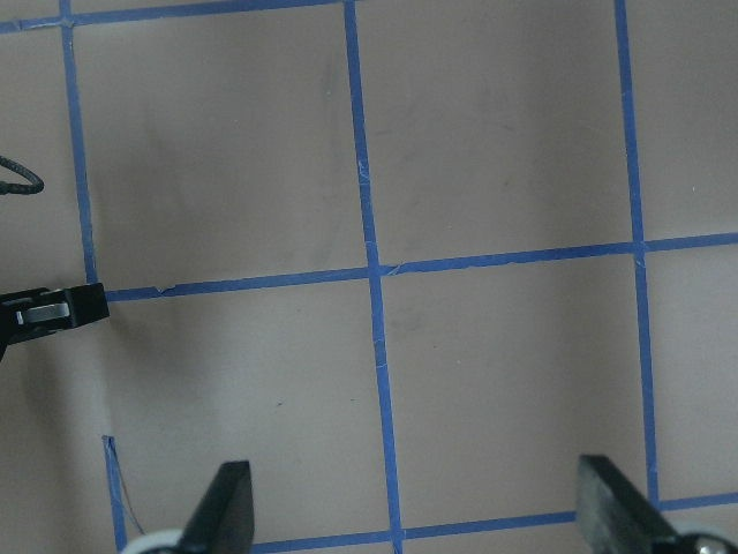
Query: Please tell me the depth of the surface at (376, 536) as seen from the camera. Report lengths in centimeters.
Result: approx. 48.7 cm
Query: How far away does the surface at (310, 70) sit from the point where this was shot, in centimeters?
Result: approx. 46.6 cm
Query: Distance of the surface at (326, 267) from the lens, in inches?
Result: approx. 18.7 in
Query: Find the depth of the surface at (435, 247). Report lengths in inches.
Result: approx. 18.8 in
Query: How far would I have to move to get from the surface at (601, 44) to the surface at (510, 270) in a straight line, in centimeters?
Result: approx. 21.5 cm
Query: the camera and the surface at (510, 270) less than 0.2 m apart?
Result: no
